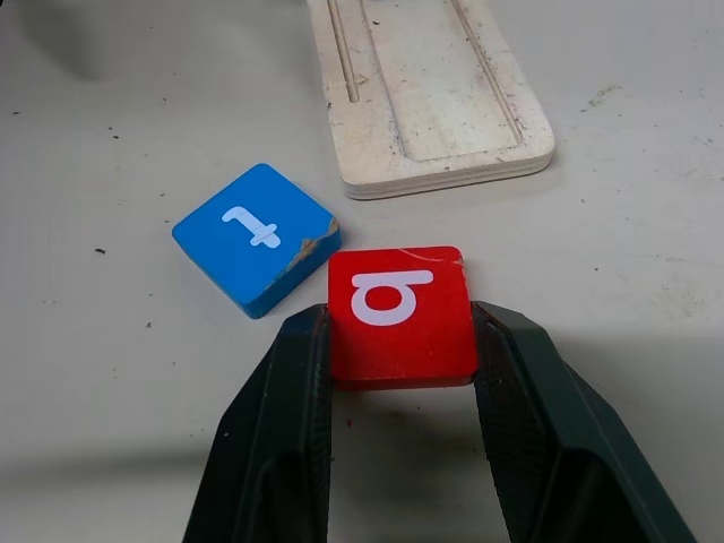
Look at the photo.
- Answer this for the image: pixel (381, 88) closer to the camera than pixel (690, 460)?
A) No
B) Yes
- A
- Estimate the camera's range to pixel (482, 430).
A) 2.3 centimetres
B) 4.5 centimetres
C) 1.2 centimetres
D) 8.8 centimetres
- D
- Depth check: which is nearer the camera, pixel (636, 438) or pixel (402, 181)?
A) pixel (402, 181)
B) pixel (636, 438)
- B
- How far apart, point to point, are pixel (482, 430) and pixel (118, 204)?
A) 32.1 centimetres
B) 18.7 centimetres
C) 10.9 centimetres
- C
- Estimate the distance between the camera and pixel (118, 204).
A) 18.4 centimetres
B) 12.3 centimetres
C) 8.3 centimetres
- B
